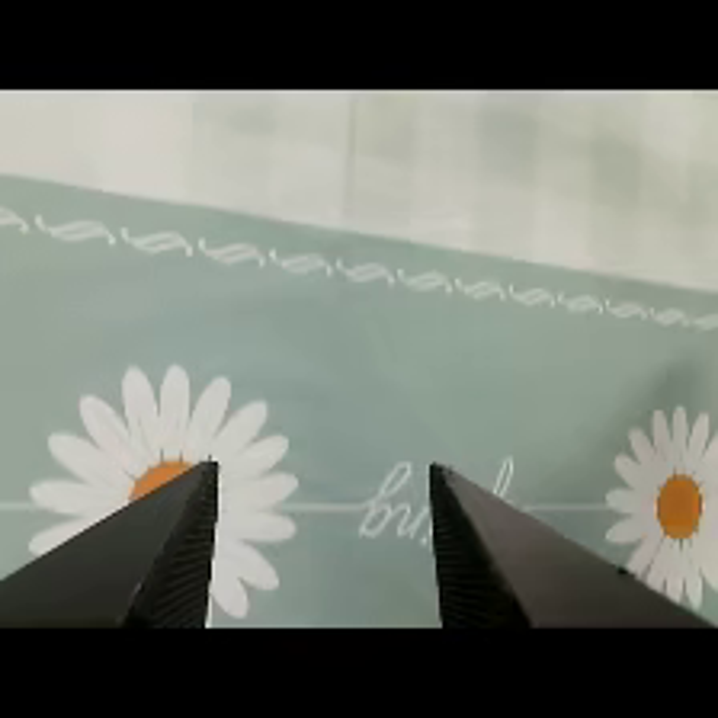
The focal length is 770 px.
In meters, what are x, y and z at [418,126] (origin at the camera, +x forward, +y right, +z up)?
(0.397, 0.043, 0.126)

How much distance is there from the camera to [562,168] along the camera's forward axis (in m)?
0.437

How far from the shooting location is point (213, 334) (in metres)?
0.348

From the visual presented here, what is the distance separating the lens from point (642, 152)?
1.519ft

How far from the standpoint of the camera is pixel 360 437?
378 millimetres

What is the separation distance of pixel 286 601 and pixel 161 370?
12.1 cm

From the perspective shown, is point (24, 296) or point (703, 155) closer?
point (24, 296)

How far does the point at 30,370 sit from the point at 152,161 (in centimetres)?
10.5

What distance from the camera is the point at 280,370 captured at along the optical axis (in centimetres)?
36.1

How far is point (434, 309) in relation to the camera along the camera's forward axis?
1.309ft

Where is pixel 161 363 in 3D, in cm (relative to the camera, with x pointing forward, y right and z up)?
(33.8, -7.6, 0.3)

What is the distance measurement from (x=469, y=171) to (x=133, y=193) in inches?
7.03

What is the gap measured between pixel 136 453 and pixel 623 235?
1.008 feet

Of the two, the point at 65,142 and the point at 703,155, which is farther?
the point at 703,155

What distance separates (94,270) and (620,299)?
298mm

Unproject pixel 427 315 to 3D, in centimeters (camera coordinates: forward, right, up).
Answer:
(39.7, 4.8, 2.9)

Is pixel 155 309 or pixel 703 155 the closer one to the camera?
pixel 155 309

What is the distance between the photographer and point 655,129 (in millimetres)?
468

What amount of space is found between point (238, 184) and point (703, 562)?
14.10 inches

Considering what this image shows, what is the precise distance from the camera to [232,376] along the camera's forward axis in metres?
0.351

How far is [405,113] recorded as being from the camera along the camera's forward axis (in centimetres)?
39.4
